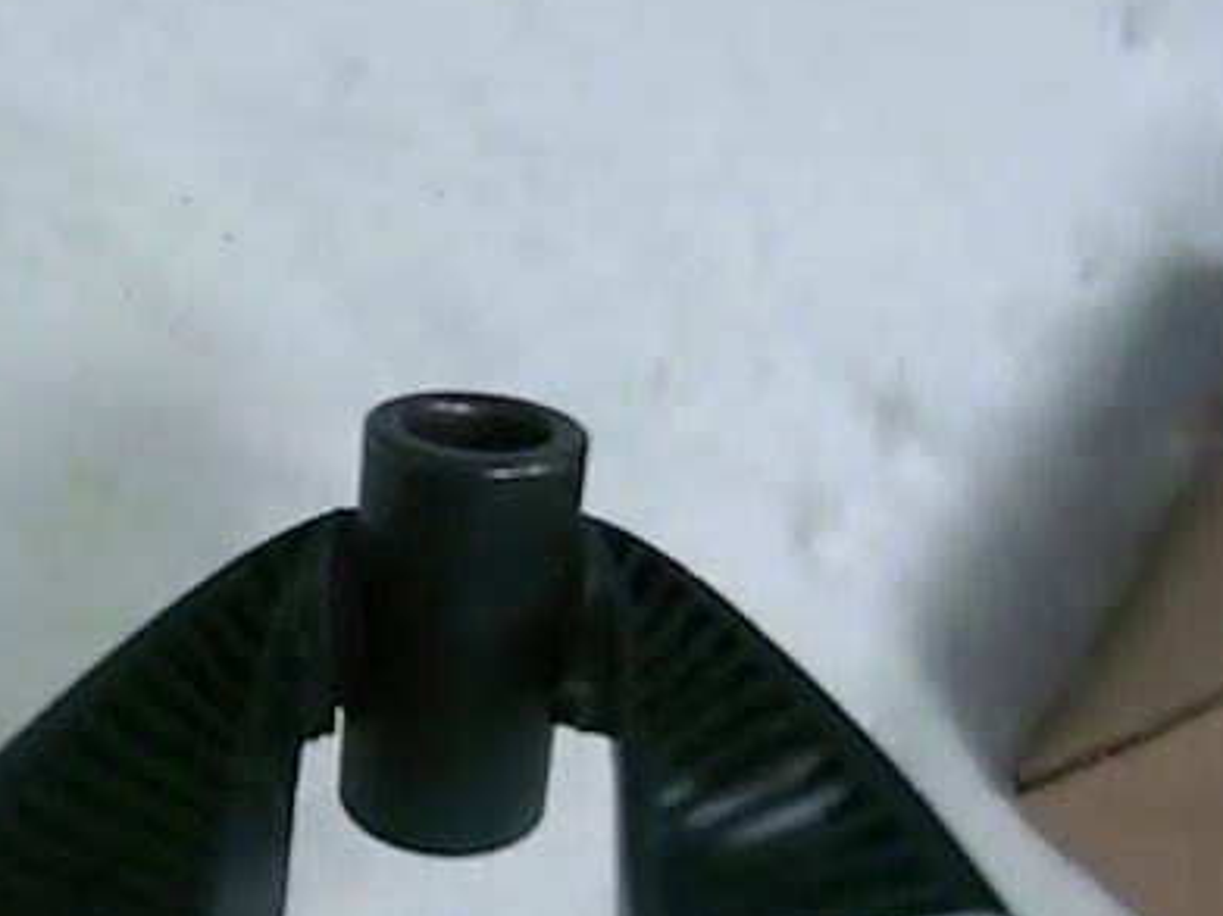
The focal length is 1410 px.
The true length of the black sleeve, not its pixel size, is 4.1 centimeters.
The width across the black sleeve works out to 2.0 centimeters.
Along the camera's viewing axis, the black sleeve is 12.0 centimeters out.
